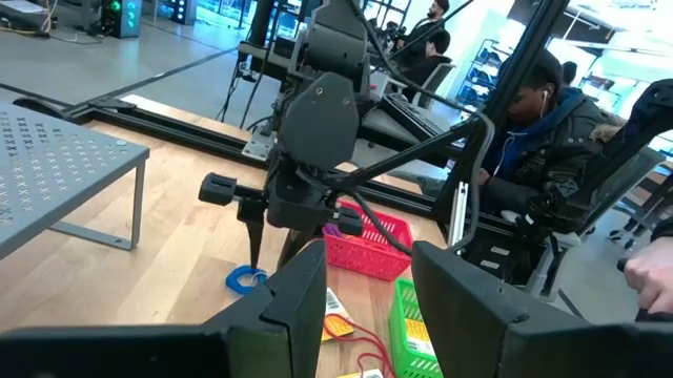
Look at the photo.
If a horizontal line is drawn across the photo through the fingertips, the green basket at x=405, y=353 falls below it.
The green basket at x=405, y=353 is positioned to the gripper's right.
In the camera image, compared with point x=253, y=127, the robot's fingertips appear lower.
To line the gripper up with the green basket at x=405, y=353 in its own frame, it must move 22.4 centimetres down.
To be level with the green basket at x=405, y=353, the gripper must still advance 18.0 centimetres.
